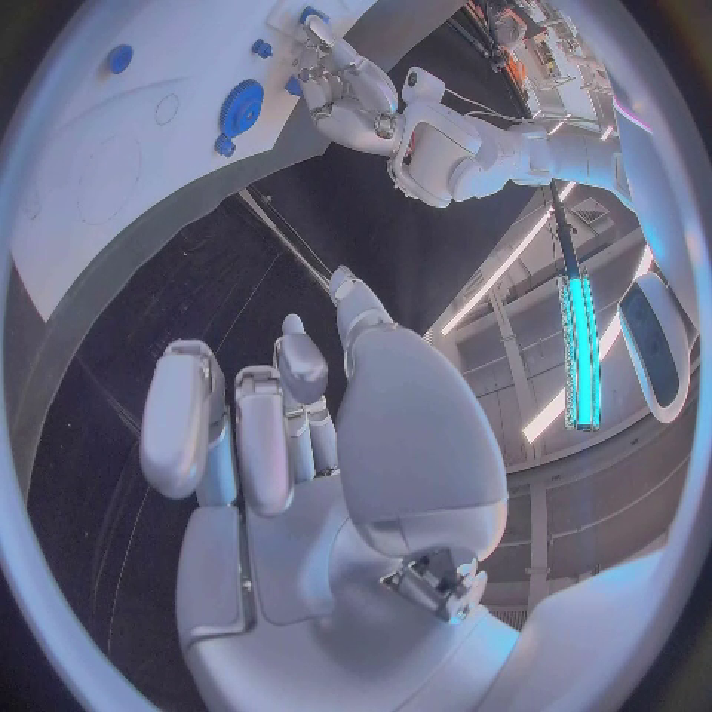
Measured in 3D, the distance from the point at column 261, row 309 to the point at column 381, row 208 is 31 inches.
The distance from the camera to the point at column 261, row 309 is 31 inches.
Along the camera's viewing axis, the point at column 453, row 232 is 43 inches out.
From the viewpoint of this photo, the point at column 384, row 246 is 45 inches away.
